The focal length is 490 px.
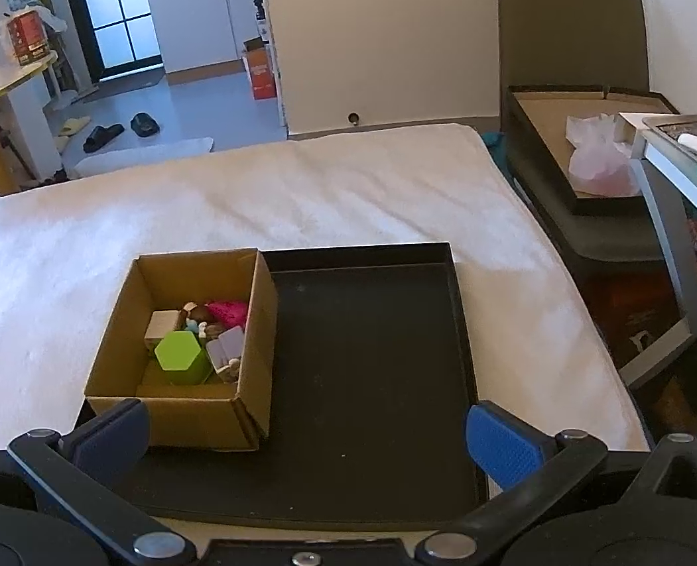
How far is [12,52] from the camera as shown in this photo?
3.471 feet

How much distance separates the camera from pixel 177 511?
415 millimetres

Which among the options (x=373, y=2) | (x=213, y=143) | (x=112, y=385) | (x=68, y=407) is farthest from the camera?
(x=213, y=143)

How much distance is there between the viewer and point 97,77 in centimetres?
321.2

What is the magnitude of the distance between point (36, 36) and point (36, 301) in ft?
2.975

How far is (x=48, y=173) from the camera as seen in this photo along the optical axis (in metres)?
1.968

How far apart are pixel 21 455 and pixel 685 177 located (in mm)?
511

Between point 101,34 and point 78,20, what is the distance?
0.743 feet

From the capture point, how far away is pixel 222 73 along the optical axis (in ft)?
9.528

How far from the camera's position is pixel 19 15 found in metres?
0.986

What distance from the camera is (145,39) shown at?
10.131 ft

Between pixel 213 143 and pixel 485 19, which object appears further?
pixel 213 143

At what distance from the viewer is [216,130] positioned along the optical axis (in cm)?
226.8

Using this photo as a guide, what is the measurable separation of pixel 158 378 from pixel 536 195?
67.7cm

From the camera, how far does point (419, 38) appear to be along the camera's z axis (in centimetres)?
174.8

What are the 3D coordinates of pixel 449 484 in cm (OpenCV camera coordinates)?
(9.8, 18.9, 43.0)

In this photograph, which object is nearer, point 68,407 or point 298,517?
point 298,517

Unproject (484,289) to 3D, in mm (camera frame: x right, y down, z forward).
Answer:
(175, 8, 616)

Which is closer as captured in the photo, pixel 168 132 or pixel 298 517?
pixel 298 517

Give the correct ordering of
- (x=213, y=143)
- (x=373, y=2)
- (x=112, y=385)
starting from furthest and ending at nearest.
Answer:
(x=213, y=143) → (x=373, y=2) → (x=112, y=385)

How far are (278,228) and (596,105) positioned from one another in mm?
732

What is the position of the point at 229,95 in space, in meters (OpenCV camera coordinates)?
(-0.664, -1.078, 2.614)

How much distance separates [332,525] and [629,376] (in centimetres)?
68.3
